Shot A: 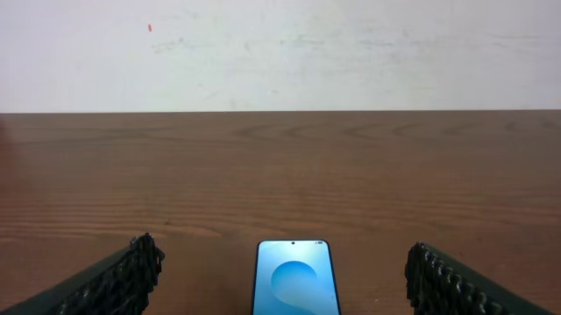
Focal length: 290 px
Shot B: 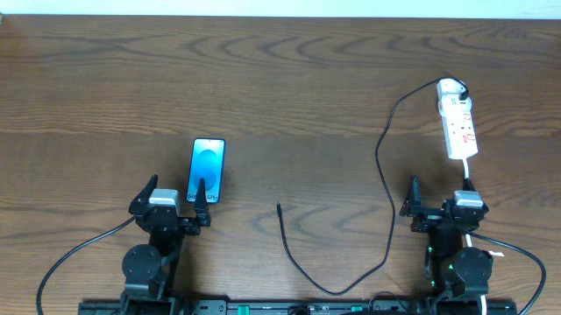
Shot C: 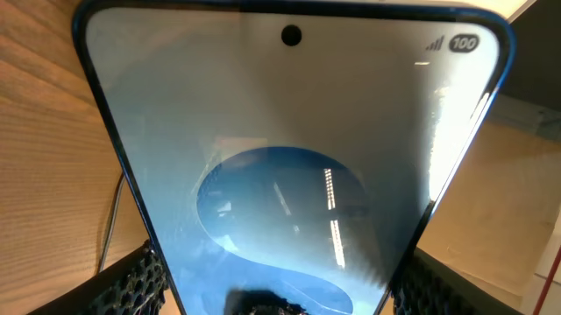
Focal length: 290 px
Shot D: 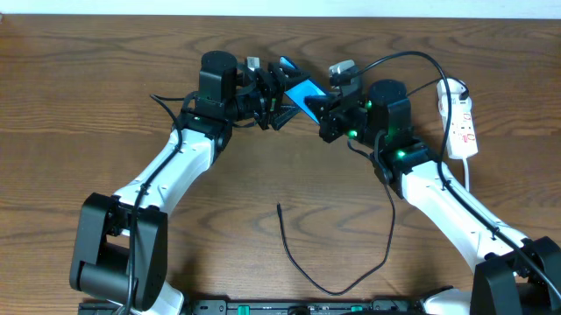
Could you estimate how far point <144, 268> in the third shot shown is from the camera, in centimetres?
around 7.9 cm
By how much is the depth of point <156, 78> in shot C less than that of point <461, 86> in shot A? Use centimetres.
54.8 cm
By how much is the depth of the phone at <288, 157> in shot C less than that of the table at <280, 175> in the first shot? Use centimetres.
34.5 cm
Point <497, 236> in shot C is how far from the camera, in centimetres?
around 73.1 cm
